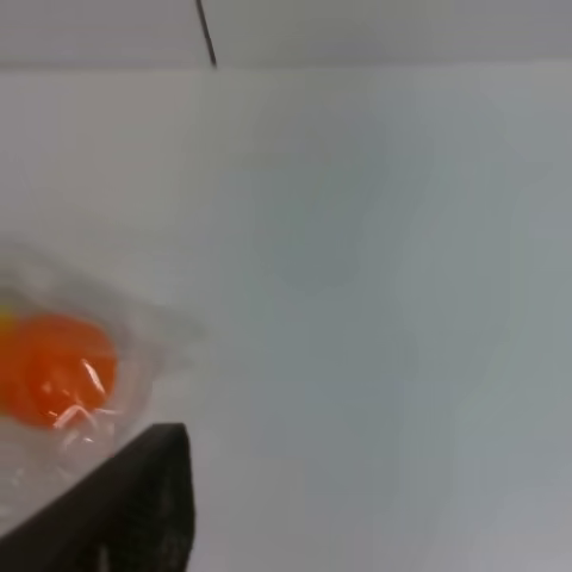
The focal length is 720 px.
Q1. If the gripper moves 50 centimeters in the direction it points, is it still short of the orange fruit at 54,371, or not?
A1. nope

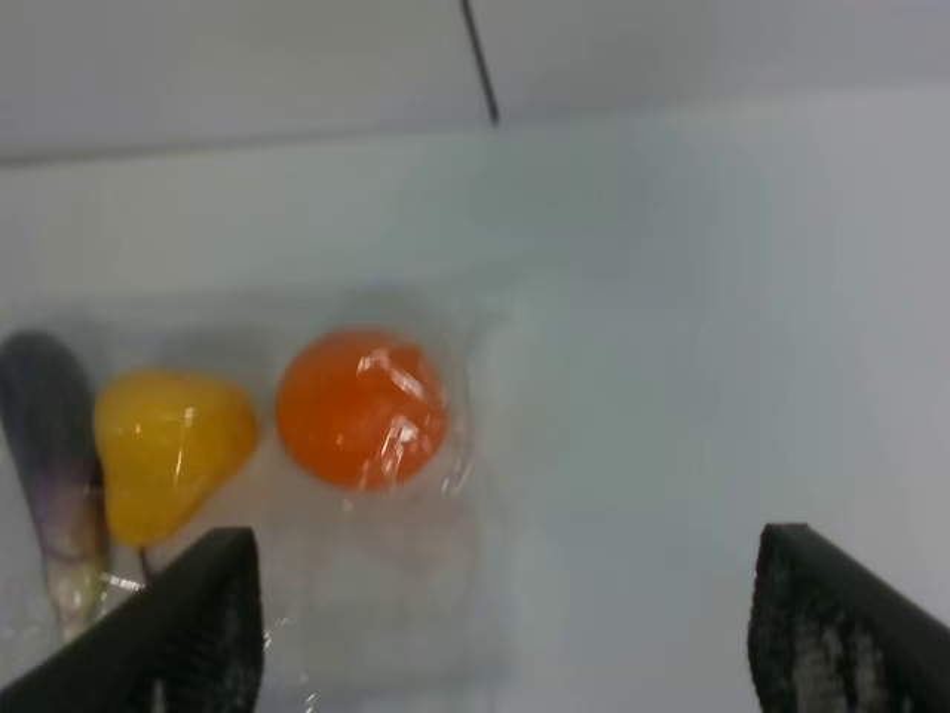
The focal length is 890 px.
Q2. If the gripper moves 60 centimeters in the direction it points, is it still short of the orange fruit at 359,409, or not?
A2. nope

